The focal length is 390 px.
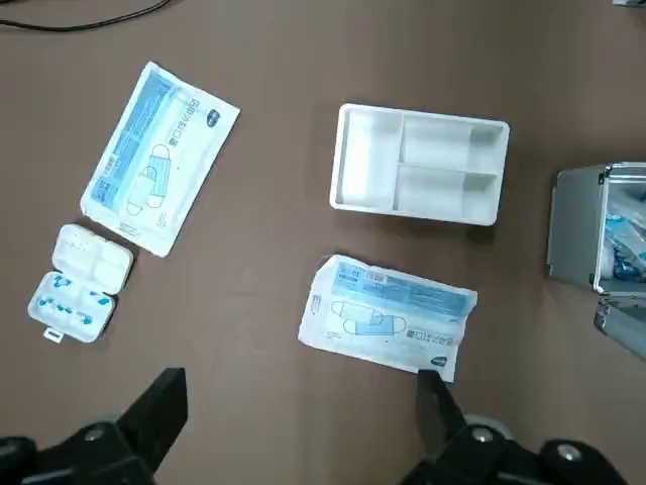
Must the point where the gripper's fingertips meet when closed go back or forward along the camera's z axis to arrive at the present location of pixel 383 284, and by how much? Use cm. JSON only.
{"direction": "forward", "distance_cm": 42.1}

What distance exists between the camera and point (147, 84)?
0.561m

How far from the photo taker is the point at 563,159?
57.1 centimetres

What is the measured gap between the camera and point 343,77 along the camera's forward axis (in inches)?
22.19

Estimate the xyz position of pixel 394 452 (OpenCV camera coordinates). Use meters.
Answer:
(0.109, 0.321, 0.613)

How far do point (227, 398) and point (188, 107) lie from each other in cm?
44.2

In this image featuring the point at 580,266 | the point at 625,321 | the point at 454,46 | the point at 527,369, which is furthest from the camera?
the point at 527,369

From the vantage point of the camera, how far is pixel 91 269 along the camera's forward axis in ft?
1.903

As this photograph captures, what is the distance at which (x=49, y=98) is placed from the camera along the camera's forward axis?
0.569 metres

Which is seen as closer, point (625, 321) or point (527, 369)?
point (625, 321)

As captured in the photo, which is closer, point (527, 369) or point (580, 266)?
point (580, 266)

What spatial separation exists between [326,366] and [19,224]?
0.511 m

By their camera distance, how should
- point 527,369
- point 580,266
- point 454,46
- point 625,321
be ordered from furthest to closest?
point 527,369 → point 454,46 → point 580,266 → point 625,321

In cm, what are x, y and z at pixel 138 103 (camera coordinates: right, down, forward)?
(-26.9, -20.9, 56.2)

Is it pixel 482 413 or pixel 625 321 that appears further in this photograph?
pixel 482 413

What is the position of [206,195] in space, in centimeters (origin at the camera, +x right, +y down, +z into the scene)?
(-17.5, -7.8, 58.0)

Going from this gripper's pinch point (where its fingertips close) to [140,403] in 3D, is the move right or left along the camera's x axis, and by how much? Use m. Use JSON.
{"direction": "left", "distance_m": 0.045}

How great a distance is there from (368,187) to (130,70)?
38.6cm

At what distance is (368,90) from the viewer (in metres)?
0.565

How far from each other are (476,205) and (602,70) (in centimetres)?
26.4

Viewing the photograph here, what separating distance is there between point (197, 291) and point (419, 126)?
1.338ft

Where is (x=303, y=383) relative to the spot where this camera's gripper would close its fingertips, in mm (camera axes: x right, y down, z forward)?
(-25, 158, 448)

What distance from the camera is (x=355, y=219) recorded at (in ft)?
1.910

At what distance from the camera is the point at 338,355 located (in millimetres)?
599

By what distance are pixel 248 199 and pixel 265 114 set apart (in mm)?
126

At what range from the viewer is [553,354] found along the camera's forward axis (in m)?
0.598

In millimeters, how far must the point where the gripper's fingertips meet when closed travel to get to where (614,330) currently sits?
443
